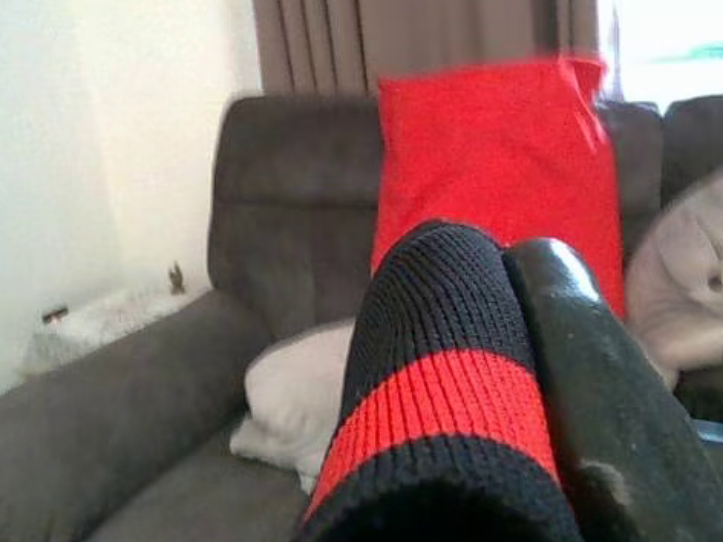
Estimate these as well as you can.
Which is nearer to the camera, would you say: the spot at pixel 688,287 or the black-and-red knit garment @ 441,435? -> the black-and-red knit garment @ 441,435
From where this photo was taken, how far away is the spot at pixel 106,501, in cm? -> 90.8 cm
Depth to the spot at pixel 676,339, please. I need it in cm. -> 84.1 cm
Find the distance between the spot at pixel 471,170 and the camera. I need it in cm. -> 95.2 cm
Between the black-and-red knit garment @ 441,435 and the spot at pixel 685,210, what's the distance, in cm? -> 87.7 cm
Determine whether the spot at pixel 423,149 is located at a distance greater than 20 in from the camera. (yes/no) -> yes
